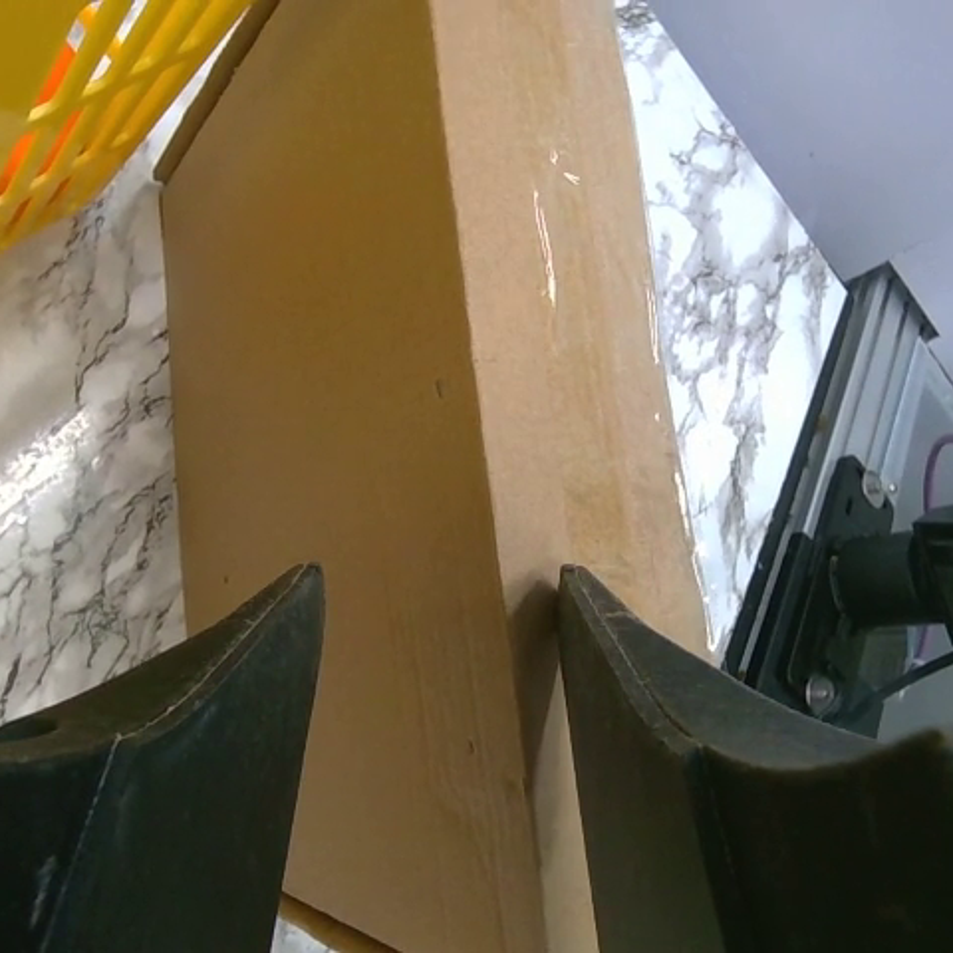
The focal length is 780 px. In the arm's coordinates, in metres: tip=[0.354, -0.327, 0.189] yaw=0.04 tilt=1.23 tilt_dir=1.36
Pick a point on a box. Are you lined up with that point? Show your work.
Box: at (425, 358)
Going straight down, the gripper lands at: (436, 583)
Gap right in the image ≈ -0.004 m
Gap up in the image ≈ 0.045 m
Image right, in the arm's axes = (cos(yaw), sin(yaw)) = (cos(0.04), sin(0.04)) = (0.999, 0.040)
Image up, in the arm's axes = (-sin(yaw), cos(yaw)) = (-0.040, 0.999)
Move = gap right × image right + gap up × image up = -0.004 × (0.999, 0.040) + 0.045 × (-0.040, 0.999) = (-0.006, 0.045) m
New position = tip + move = (0.354, -0.327) + (-0.006, 0.045) = (0.348, -0.282) m
Distance to move = √((-0.006)² + 0.045²) = 0.045 m
Lined up (within 0.02 m)? 0.045 ≥ 0.02, so no
